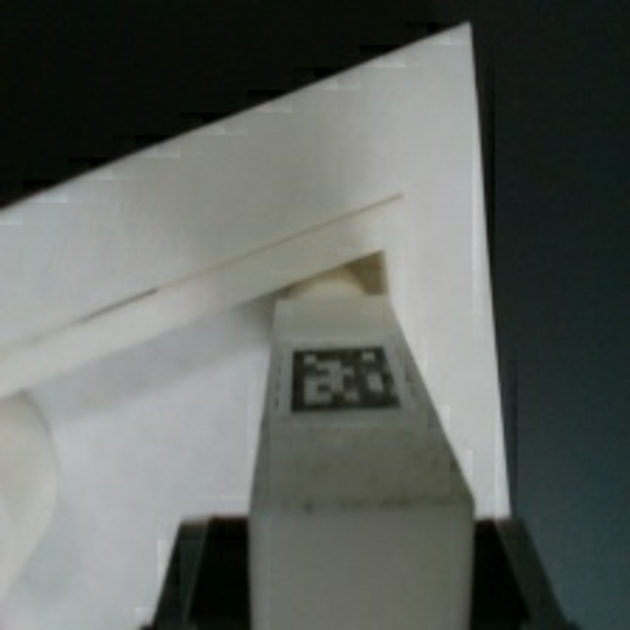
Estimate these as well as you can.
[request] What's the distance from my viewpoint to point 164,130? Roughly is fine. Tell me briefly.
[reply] Somewhere near 14 centimetres.
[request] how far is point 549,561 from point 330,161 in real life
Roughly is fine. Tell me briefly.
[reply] 12 centimetres
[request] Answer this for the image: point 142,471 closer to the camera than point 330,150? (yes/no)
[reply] no
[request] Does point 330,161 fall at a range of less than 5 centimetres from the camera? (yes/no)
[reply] no
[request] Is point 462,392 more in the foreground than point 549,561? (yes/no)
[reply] yes
